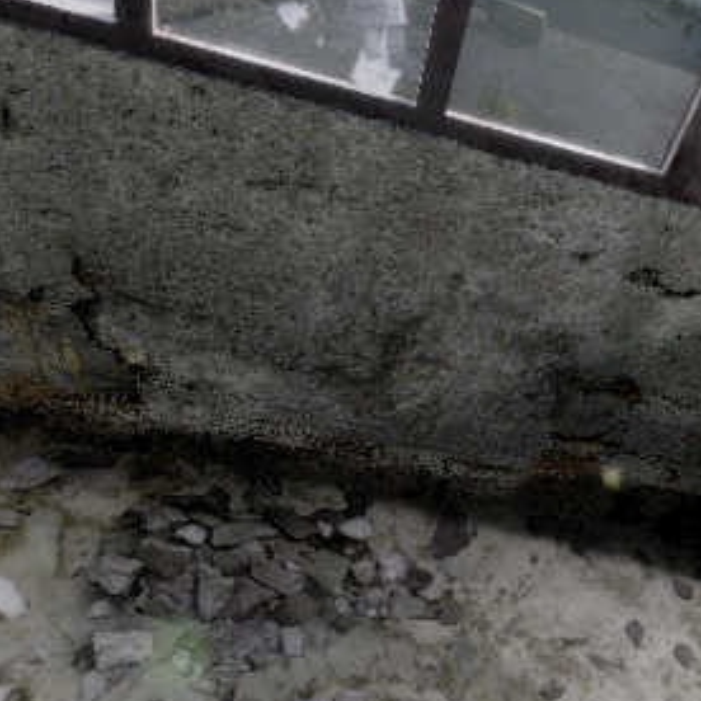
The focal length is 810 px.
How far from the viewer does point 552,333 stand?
16.2ft

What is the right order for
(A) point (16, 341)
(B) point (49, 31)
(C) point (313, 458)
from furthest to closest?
(C) point (313, 458)
(A) point (16, 341)
(B) point (49, 31)

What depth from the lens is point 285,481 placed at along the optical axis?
582cm

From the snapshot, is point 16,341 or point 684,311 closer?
point 684,311

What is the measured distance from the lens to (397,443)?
18.4 feet

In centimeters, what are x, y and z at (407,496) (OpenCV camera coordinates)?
(42, 107, 588)

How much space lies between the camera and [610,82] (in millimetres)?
13165

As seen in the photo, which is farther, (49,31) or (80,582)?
(80,582)

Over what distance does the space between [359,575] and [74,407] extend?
2.05 metres

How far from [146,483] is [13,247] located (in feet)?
5.33

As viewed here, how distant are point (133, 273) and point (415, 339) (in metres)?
1.56

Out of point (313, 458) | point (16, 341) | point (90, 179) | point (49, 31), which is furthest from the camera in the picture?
point (313, 458)

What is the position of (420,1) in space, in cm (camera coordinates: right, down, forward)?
(122, -513, 1367)

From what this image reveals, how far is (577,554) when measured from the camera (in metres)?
5.69

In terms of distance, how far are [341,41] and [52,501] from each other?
827 centimetres

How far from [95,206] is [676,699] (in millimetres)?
4506

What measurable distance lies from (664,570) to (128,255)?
4.16 m

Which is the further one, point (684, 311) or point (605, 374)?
point (605, 374)

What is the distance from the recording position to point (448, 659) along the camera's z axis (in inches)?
192

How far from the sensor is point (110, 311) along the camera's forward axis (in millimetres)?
5073

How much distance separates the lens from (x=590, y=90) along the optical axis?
12.7 m

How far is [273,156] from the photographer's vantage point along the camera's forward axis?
440cm

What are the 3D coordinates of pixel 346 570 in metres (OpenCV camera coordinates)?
(-0.02, 1.45, 5.29)
